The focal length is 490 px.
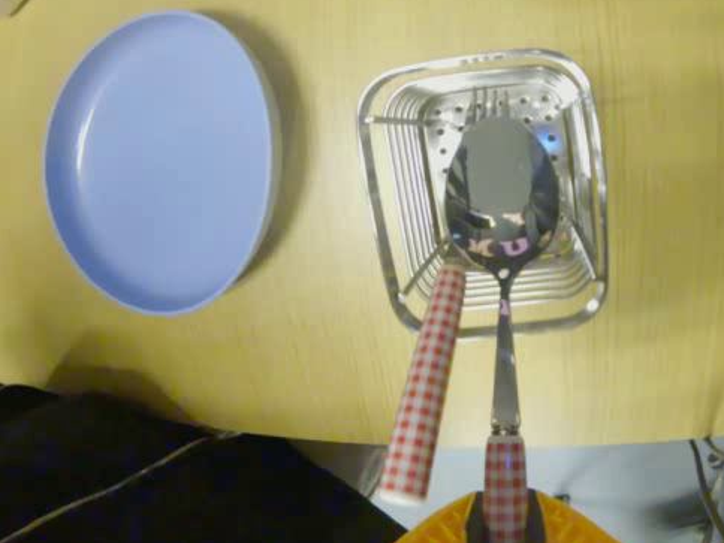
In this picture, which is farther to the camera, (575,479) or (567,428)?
(575,479)

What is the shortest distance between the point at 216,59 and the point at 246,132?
0.196ft

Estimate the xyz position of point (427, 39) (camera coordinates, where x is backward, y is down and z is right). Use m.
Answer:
(-0.230, -0.139, 0.025)

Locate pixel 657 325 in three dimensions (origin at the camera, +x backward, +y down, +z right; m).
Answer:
(-0.226, 0.032, 0.156)

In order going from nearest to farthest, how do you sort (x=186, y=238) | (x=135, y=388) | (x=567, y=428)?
(x=567, y=428) → (x=186, y=238) → (x=135, y=388)

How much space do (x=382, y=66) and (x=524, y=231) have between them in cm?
14.0

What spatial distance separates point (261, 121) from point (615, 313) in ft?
0.751

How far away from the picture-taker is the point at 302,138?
0.878 ft

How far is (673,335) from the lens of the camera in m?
0.224

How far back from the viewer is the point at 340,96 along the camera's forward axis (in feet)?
0.834

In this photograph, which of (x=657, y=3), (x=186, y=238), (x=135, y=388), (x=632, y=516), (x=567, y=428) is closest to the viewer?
(x=657, y=3)

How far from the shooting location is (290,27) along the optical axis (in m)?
0.252

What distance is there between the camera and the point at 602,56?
0.202 m

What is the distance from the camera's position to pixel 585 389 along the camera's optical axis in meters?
0.251

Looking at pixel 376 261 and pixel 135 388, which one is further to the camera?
pixel 135 388

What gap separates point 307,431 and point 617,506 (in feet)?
4.150

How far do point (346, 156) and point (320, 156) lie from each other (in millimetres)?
15

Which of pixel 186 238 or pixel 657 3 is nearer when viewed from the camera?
pixel 657 3

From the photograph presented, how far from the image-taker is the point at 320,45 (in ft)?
0.820

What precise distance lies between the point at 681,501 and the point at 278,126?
1.512 meters

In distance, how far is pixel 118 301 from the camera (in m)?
0.319

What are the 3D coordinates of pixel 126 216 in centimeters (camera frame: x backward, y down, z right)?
(-32.1, -4.7, -17.2)

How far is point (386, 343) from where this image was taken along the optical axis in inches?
11.35
